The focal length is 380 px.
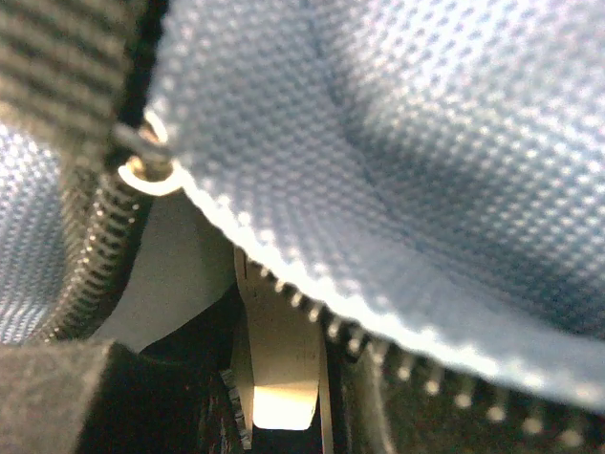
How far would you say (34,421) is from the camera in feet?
0.106

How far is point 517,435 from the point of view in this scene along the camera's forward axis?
0.094 ft

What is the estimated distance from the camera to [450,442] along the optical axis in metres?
0.029

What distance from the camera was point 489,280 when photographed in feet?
0.202

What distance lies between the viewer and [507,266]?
0.061m

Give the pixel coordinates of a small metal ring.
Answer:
(139, 171)

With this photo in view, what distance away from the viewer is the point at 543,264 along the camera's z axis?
0.060 metres

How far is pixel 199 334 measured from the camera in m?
0.084

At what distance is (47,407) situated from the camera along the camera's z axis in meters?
0.033
